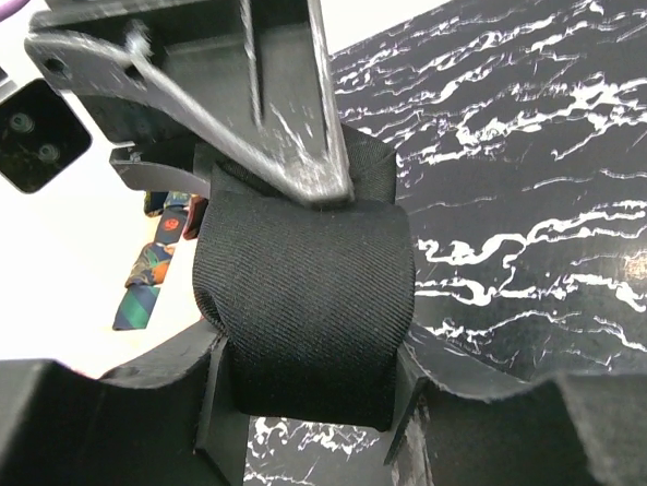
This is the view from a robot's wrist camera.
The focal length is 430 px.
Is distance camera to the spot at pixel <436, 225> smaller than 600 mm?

Yes.

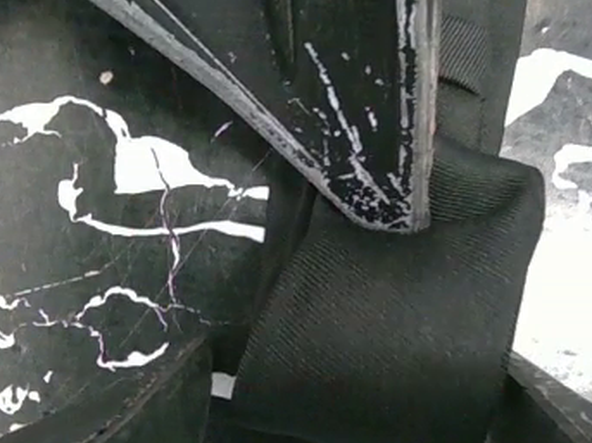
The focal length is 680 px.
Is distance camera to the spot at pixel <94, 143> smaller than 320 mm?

Yes.

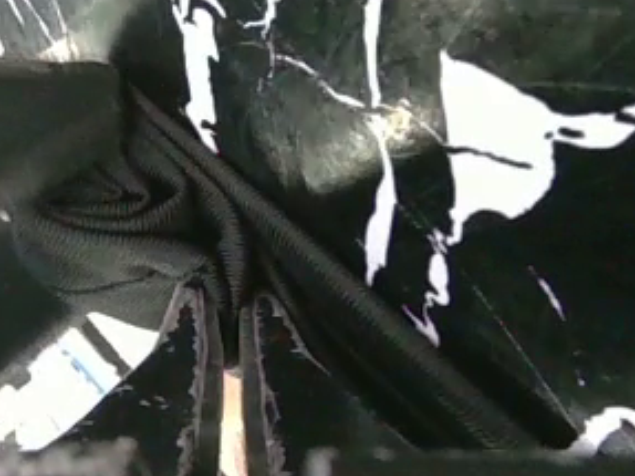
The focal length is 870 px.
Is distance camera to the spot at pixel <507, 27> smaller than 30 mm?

No.

